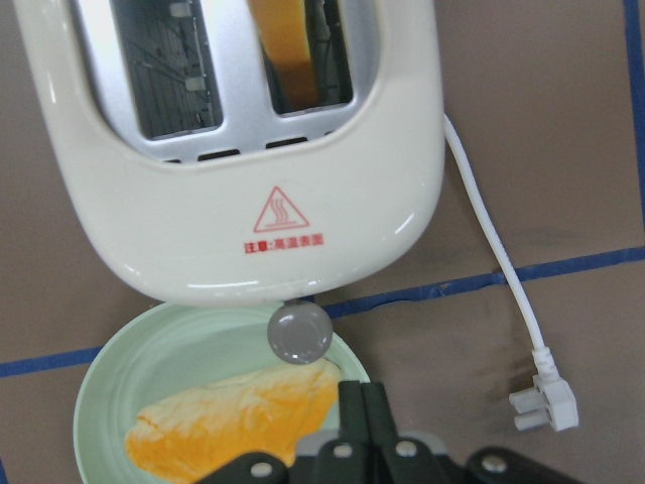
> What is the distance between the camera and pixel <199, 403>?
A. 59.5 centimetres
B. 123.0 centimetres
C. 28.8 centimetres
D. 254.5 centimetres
C
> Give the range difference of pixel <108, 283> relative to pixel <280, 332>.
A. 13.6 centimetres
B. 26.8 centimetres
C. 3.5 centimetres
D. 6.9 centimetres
A
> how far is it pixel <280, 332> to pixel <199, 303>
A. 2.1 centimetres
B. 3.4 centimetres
B
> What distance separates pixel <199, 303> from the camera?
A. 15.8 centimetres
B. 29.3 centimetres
A
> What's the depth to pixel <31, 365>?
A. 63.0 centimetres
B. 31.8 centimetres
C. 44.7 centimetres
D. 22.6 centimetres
B
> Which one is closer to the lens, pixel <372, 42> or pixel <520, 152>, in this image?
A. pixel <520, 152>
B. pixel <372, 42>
B
